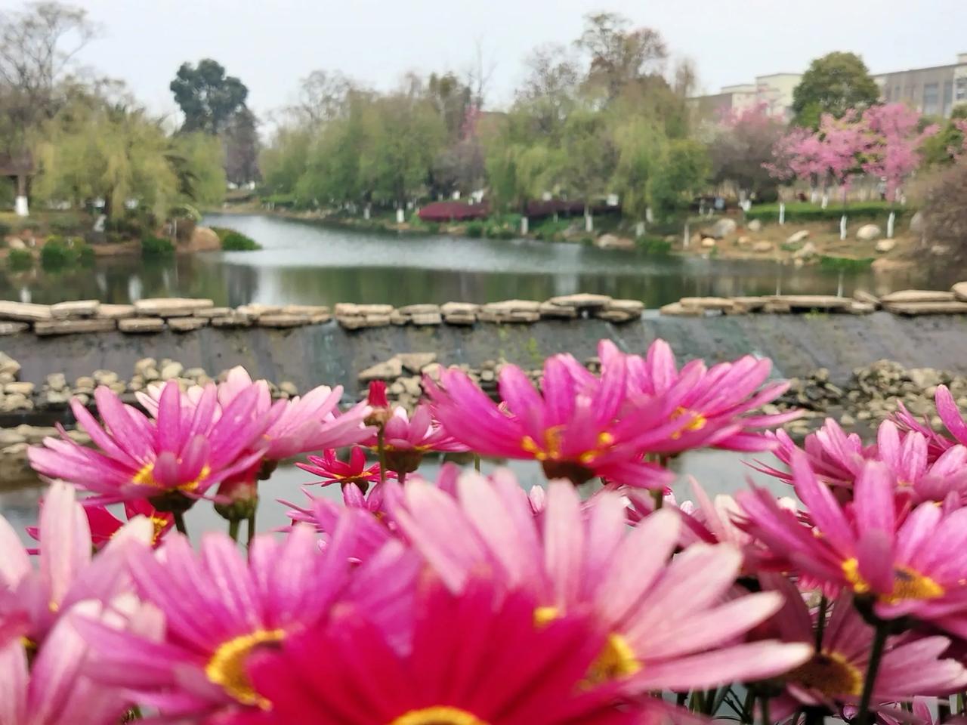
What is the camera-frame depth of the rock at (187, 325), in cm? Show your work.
Opposite edges: (166, 324), (208, 321)
Real size across the view ≈ 31.1 cm
Size in pixels = √((208 − 166)² + (324 − 321)²) = 42 px
Focal length ≈ 880 px
Distance from the camera = focal length × real size ÷ size in pixels = 880 × 31.1 ÷ 42 = 651.6 cm
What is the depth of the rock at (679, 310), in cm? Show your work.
Opposite edges: (658, 309), (704, 311)
Real size across the view ≈ 39.3 cm
Size in pixels = √((704 − 658)² + (311 − 309)²) = 46 px
Distance from the camera = focal length × real size ÷ size in pixels = 880 × 39.3 ÷ 46 = 751.8 cm
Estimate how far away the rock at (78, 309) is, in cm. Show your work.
Opposite edges: (50, 308), (100, 304)
Real size across the view ≈ 36.3 cm
Size in pixels = √((100 − 50)² + (308 − 304)²) = 50 px
Distance from the camera = focal length × real size ÷ size in pixels = 880 × 36.3 ÷ 50 = 638.9 cm
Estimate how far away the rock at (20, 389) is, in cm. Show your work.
Opposite edges: (4, 387), (34, 389)
Real size across the view ≈ 19.9 cm
Size in pixels = √((34 − 4)² + (389 − 387)²) = 30 px
Distance from the camera = focal length × real size ÷ size in pixels = 880 × 19.9 ÷ 30 = 583.7 cm
